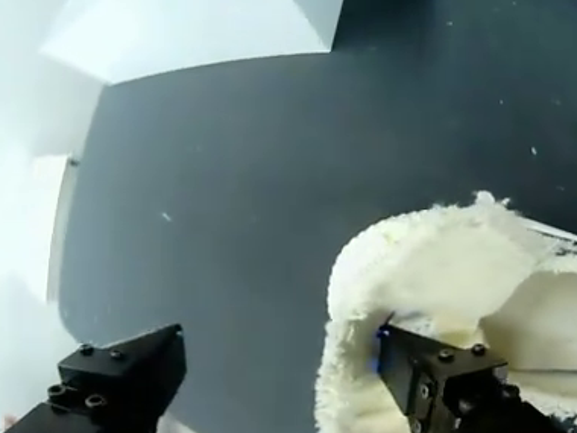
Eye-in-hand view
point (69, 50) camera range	30.0 cm
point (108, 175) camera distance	37.7 cm
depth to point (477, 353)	7.2 cm
